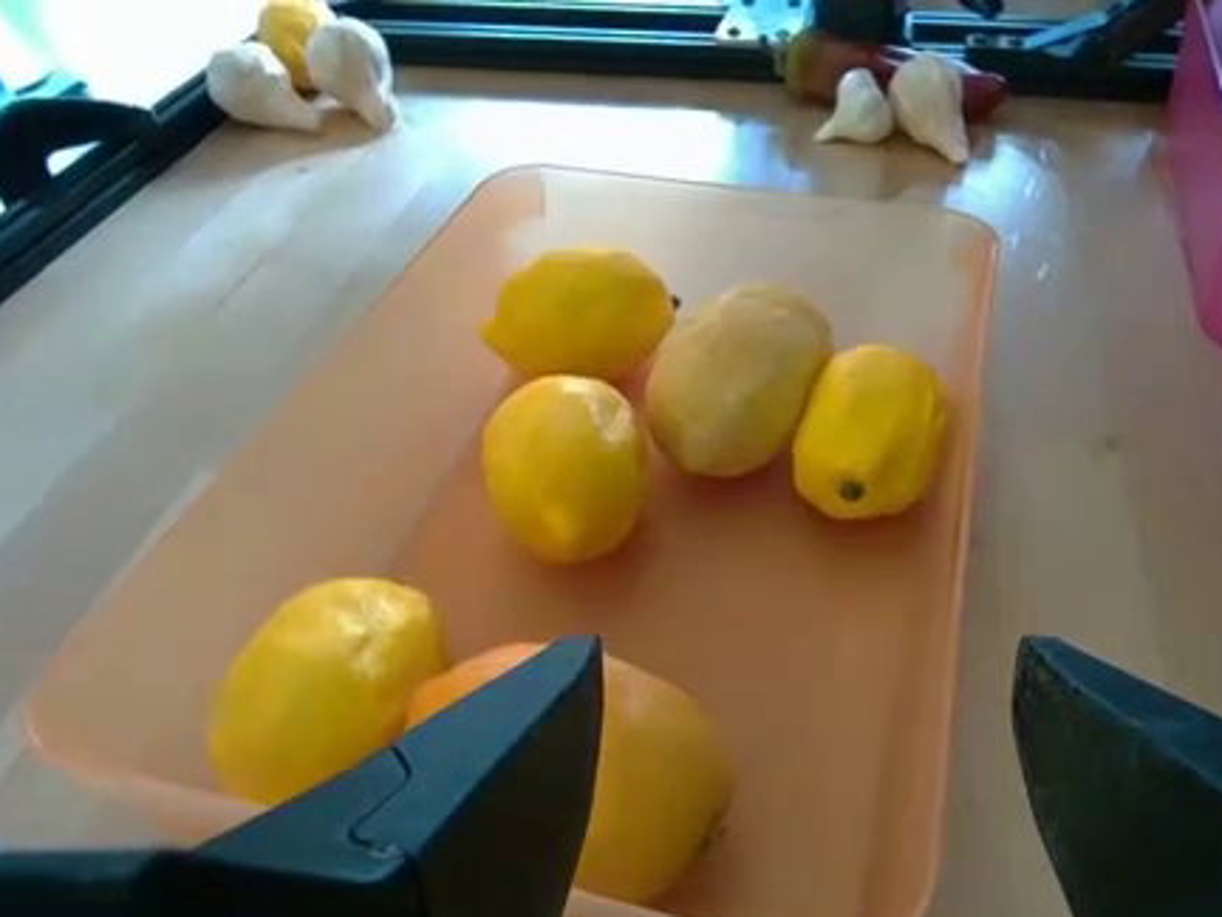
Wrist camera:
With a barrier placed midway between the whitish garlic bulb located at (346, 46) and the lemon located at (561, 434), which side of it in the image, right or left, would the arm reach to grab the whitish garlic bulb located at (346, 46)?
Left
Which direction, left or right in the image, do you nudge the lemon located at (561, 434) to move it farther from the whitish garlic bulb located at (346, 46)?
Right
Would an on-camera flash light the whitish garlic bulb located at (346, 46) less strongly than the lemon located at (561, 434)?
Yes
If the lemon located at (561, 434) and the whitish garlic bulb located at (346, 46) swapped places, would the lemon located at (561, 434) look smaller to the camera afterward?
Yes
